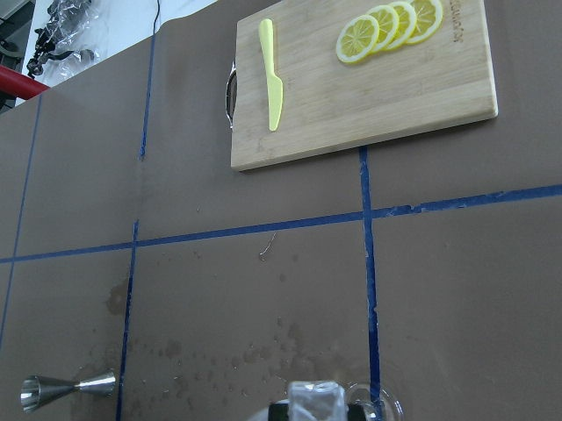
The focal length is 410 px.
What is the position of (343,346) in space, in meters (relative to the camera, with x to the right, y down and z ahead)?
(0.066, 0.148, 0.437)

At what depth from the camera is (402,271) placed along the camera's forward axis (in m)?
0.421

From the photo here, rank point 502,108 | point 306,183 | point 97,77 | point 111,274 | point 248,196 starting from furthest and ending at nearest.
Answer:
point 97,77, point 111,274, point 248,196, point 306,183, point 502,108

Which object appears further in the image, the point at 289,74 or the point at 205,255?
the point at 205,255

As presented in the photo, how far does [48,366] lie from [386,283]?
0.637 m

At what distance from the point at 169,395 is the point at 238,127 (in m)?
0.381

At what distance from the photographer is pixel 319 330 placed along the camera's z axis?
45.7 cm

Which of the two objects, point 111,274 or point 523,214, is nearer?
point 523,214

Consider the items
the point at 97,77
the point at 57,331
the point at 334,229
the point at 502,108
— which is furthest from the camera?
the point at 97,77

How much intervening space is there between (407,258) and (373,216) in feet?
0.197

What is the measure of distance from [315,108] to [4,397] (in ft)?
2.651

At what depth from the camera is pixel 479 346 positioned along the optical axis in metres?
0.369

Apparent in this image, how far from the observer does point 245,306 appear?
0.519m

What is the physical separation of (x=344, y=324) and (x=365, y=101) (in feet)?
0.834

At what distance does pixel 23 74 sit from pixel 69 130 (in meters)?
0.411

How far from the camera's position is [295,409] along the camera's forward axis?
146 millimetres

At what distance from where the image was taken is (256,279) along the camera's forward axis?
518 mm

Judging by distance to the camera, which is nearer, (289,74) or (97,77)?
(289,74)

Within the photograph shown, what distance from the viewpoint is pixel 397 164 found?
449 mm

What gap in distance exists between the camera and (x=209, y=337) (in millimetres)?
539

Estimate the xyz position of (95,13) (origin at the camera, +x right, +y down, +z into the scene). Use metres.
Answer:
(-0.511, -0.537, 1.108)

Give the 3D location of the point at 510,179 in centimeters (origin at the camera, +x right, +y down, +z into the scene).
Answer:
(21.7, -2.8, 38.5)

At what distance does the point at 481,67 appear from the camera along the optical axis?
40.4 centimetres
